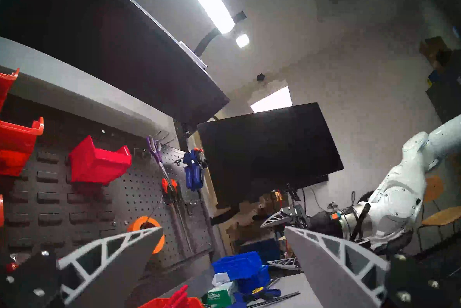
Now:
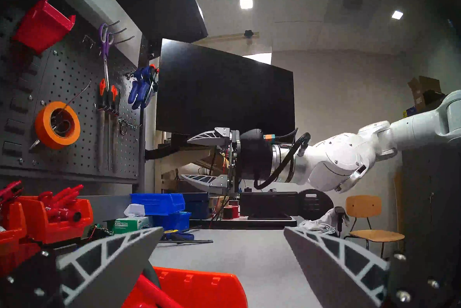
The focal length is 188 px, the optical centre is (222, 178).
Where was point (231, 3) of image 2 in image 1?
[229, 48]
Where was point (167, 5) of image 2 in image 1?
[189, 92]
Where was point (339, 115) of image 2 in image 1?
[370, 106]
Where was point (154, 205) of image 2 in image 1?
[235, 269]
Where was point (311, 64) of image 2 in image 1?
[323, 67]
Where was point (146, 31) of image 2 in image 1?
[177, 117]
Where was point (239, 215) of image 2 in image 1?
hidden
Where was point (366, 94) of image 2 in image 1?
[387, 75]
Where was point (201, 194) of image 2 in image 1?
[268, 239]
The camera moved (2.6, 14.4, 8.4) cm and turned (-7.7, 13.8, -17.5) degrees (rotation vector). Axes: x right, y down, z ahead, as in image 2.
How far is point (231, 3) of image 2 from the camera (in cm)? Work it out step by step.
Match in image 1: (229, 48)
Lens distortion: too large to triangulate
Depth ≈ 166.5 cm
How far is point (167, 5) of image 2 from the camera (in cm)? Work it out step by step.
Match in image 1: (189, 92)
Lens distortion: too large to triangulate
Depth ≈ 62.5 cm
